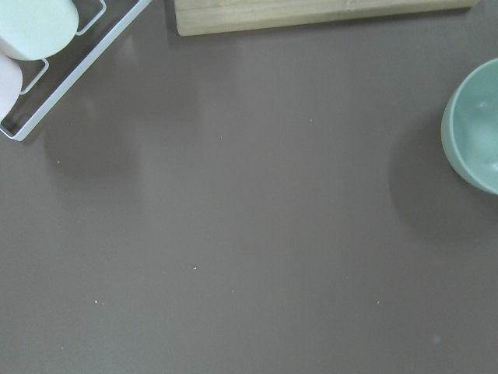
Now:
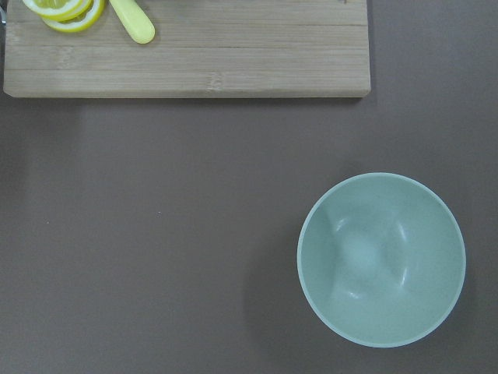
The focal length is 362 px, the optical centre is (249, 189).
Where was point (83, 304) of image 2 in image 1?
[259, 200]
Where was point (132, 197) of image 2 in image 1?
[288, 109]
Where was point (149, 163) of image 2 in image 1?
[298, 79]
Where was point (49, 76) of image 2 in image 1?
[213, 13]
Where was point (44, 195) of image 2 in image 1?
[216, 114]
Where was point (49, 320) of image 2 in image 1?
[232, 215]
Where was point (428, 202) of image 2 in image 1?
out of view
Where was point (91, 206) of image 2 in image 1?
[255, 120]
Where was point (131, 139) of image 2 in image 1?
[281, 61]
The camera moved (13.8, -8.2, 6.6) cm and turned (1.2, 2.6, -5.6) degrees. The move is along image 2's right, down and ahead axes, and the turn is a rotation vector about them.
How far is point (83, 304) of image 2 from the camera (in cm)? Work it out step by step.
Same point in image 1: (259, 200)
Lens distortion: small
Corrected for the turn = (259, 200) rotated by (-1.2, -2.6, 5.6) degrees = (241, 208)
Disparity in x = 241 - 83 = 158 px
Pixels from centre = 241 - 249 = -8 px
Depth = (focal length * move right - pixels from centre * move ahead) / disparity = (362 * 13.8 - (-8) * 6.6) / 158 = (4995.6 - (-52.8)) / 158 = 5048.4 / 158 = 32.0 cm
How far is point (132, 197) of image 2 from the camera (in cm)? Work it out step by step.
Same point in image 1: (288, 109)
Lens distortion: small
Corrected for the turn = (288, 109) rotated by (-1.2, -2.6, 5.6) degrees = (279, 121)
Disparity in x = 279 - 132 = 147 px
Pixels from centre = 279 - 249 = 30 px
Depth = (focal length * move right - pixels from centre * move ahead) / disparity = (362 * 13.8 - 30 * 6.6) / 147 = (4995.6 - 198) / 147 = 4797.6 / 147 = 32.6 cm
